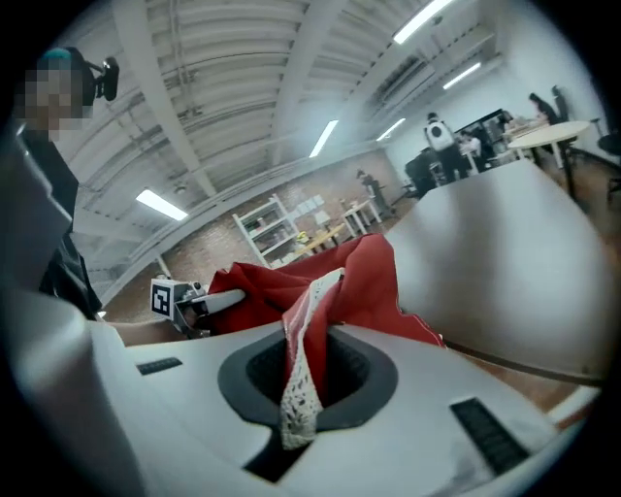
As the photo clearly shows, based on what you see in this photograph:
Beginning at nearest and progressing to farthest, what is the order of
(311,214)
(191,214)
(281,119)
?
1. (281,119)
2. (191,214)
3. (311,214)

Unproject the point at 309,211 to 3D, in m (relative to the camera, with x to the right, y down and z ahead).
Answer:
(-0.053, -0.950, 3.987)

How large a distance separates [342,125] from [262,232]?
10.592 feet

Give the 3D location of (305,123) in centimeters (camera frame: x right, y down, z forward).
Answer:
(-12.7, -266.8, 266.5)

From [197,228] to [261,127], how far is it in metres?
2.588

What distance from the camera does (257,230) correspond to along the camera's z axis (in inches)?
114.06

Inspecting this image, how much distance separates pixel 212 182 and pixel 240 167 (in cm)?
70.5

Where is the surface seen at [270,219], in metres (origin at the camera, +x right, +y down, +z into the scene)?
(-1.017, -0.639, 3.554)

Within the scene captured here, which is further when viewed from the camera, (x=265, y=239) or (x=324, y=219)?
(x=265, y=239)

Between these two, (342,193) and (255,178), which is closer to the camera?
(255,178)

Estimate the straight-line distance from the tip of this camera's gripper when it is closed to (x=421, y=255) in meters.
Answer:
0.462

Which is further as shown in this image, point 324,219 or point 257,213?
point 257,213

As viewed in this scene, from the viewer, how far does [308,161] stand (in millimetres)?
3815

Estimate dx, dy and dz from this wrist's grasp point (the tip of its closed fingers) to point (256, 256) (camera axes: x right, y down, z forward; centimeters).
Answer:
(-130.0, 22.0, 328.9)

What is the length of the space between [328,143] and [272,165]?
1782 millimetres

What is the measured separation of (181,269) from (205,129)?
291.8 cm

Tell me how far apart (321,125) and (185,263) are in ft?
15.183

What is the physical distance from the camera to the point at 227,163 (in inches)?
100.63

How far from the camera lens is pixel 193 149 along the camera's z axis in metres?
1.642

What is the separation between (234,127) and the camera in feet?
5.888

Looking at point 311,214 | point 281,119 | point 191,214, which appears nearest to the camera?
point 281,119

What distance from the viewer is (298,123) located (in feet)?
8.414

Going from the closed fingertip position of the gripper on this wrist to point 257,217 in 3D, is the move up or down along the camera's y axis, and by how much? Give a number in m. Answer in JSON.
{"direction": "up", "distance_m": 0.704}

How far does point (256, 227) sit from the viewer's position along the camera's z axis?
2.942 m

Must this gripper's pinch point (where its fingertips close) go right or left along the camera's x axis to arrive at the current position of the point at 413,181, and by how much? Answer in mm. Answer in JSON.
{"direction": "right", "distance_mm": 2448}

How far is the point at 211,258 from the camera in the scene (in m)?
2.994

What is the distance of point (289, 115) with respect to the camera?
6.059 feet
